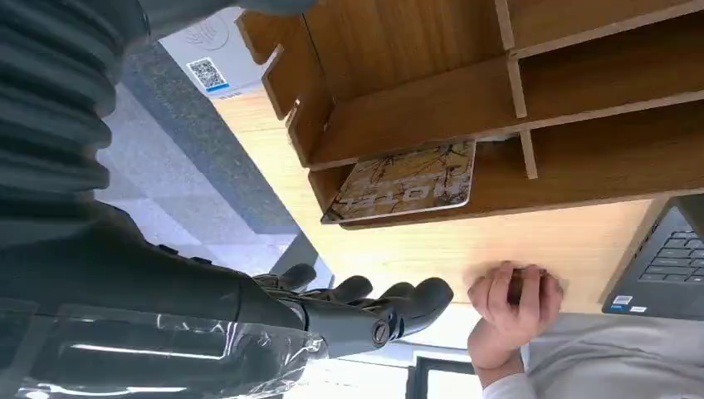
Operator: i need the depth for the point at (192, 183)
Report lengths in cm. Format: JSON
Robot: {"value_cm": 165.4}
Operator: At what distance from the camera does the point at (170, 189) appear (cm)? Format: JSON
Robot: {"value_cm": 171.5}
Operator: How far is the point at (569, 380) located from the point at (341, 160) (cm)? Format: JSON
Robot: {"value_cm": 75.7}
